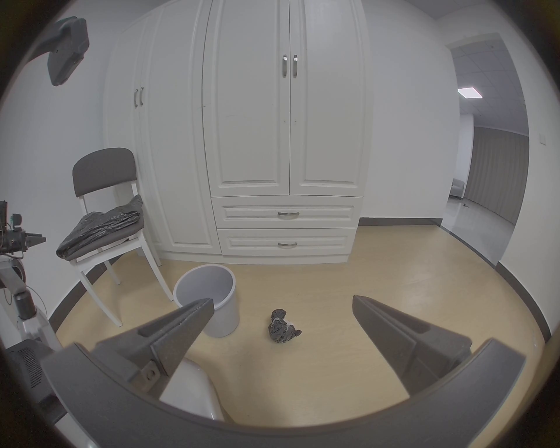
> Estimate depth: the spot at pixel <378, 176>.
119 cm
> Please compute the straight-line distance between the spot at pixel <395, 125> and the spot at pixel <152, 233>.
210 cm
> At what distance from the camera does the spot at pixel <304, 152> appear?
64 cm
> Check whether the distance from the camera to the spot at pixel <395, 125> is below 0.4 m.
nope
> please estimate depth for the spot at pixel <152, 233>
83 cm
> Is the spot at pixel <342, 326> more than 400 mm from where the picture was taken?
yep
